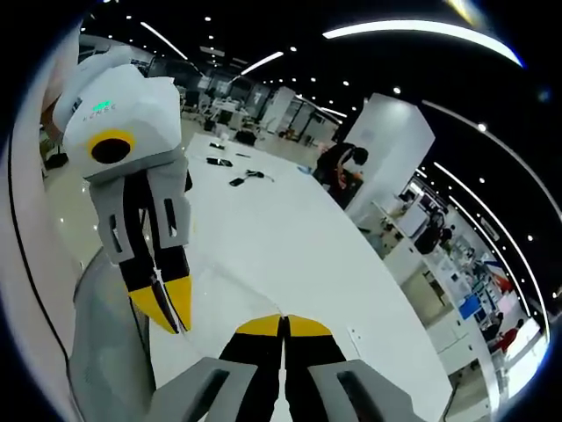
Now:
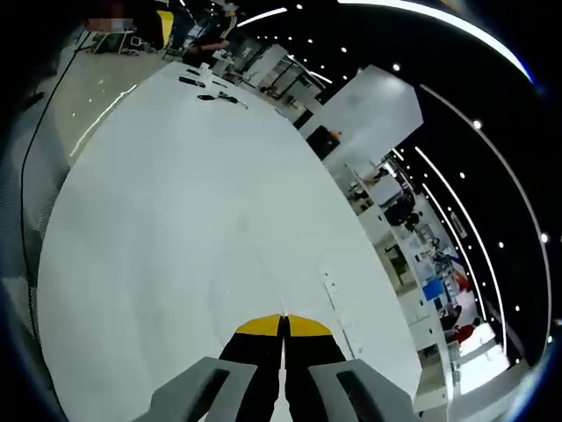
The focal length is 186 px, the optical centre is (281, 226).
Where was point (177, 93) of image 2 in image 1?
[211, 183]
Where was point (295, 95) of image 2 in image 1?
[312, 134]
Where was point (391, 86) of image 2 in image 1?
[398, 111]
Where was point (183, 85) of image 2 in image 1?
[211, 168]
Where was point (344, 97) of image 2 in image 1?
[359, 133]
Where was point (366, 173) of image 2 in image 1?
[392, 208]
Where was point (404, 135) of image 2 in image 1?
[421, 157]
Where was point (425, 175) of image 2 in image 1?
[449, 187]
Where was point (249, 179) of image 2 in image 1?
[288, 266]
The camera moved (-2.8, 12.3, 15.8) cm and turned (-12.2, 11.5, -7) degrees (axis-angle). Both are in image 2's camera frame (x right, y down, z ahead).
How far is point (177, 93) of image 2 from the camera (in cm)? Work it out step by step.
Same point in image 1: (211, 183)
Lens distortion: too large to triangulate
Depth by eye ≈ 51.9 cm
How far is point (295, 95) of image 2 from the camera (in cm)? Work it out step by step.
Same point in image 1: (312, 134)
Lens distortion: too large to triangulate
Depth by eye ≈ 543.6 cm
